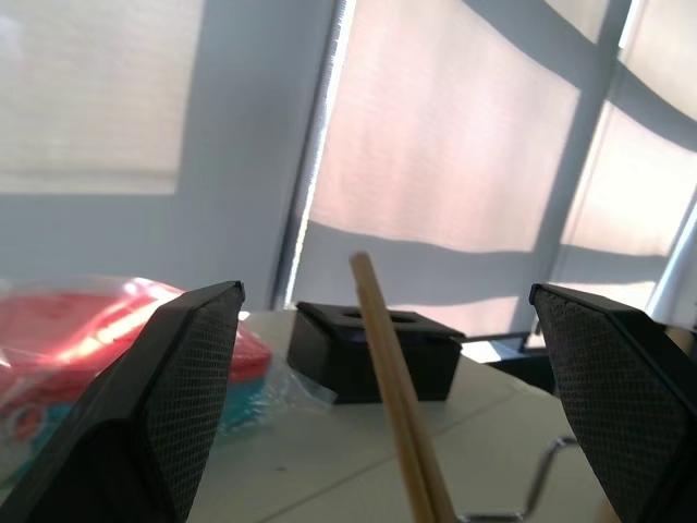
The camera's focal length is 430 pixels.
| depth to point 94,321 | 37 cm |
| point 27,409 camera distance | 30 cm |
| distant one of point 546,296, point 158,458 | Point 546,296 |
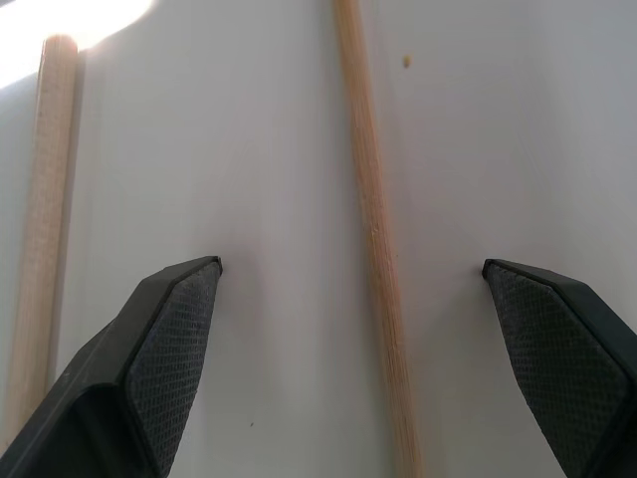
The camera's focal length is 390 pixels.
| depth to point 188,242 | 11 cm |
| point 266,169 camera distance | 11 cm |
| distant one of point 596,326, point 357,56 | Point 357,56 |
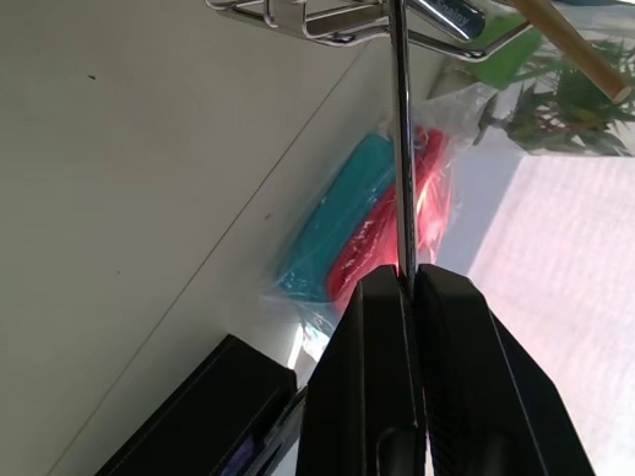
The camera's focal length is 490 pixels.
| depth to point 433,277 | 8 cm |
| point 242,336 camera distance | 42 cm |
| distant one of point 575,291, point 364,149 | Point 575,291 |
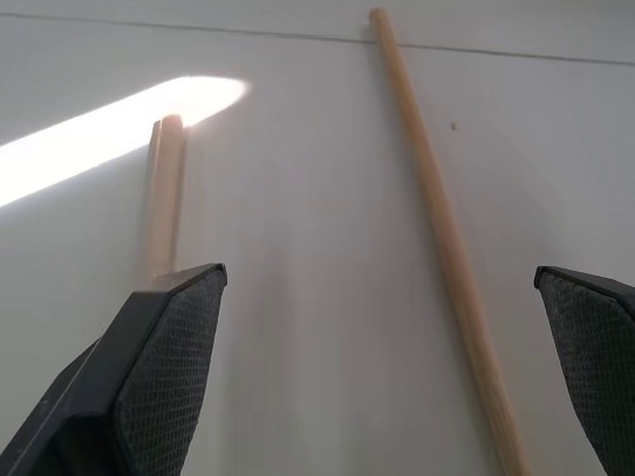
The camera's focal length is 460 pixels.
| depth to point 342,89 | 19 cm |
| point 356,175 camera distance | 16 cm |
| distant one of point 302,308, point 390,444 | Point 302,308 |
